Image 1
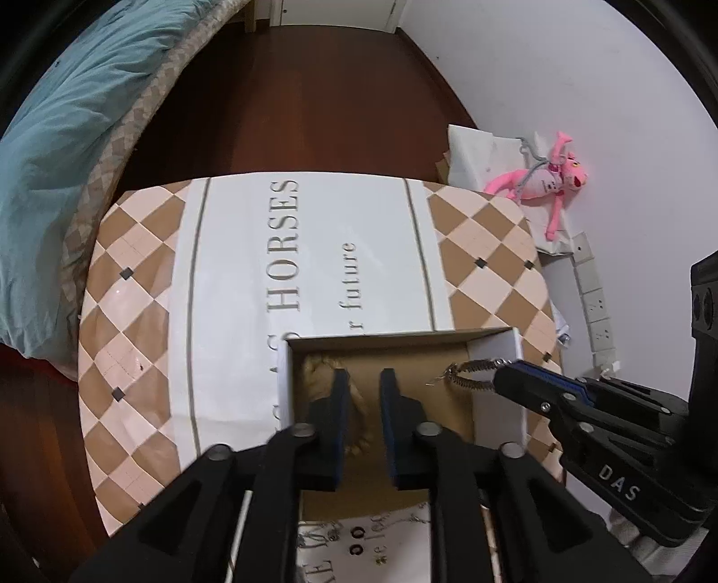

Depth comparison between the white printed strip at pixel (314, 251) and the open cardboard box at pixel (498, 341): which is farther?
white printed strip

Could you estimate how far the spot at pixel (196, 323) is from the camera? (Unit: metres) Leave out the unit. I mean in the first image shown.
0.212

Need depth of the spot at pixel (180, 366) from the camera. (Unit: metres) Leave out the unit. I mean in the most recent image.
0.199

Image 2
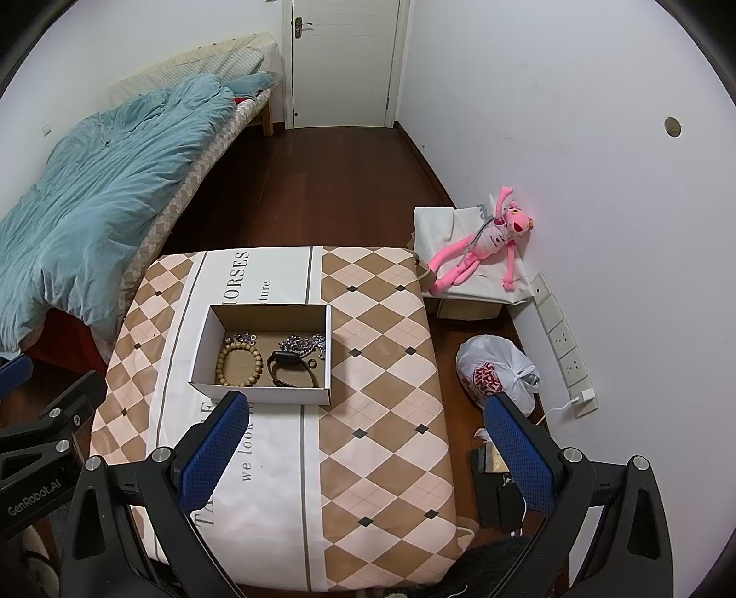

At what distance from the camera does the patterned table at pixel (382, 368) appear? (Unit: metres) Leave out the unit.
0.405

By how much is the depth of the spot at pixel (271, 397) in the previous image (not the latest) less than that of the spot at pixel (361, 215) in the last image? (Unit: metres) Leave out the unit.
1.108

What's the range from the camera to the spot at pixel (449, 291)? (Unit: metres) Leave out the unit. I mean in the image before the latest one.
0.273

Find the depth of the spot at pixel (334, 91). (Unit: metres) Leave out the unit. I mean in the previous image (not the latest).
0.945

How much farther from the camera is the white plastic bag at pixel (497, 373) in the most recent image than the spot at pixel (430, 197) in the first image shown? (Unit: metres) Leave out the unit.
0.386

